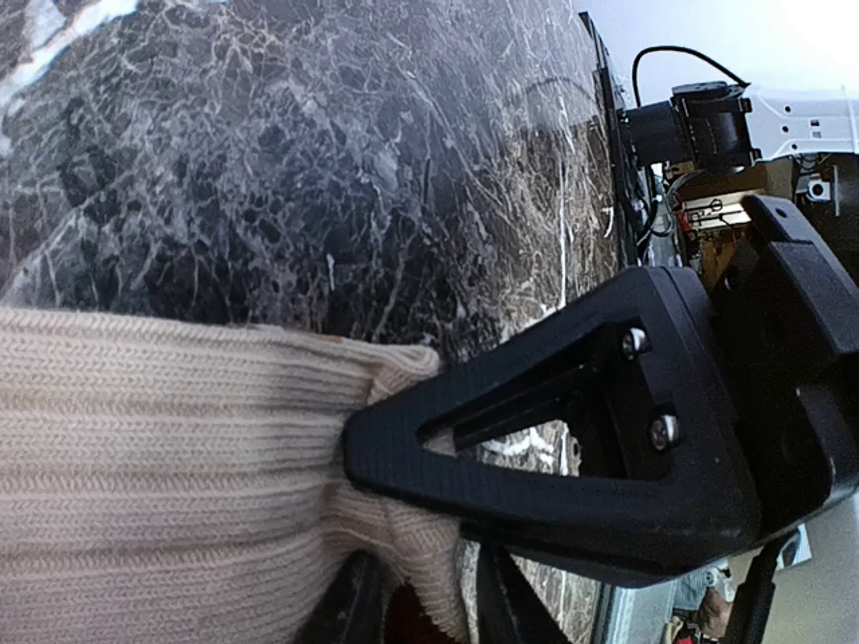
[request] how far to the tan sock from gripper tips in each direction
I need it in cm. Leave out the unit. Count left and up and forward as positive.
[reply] [4.1, 3.3, -1.6]
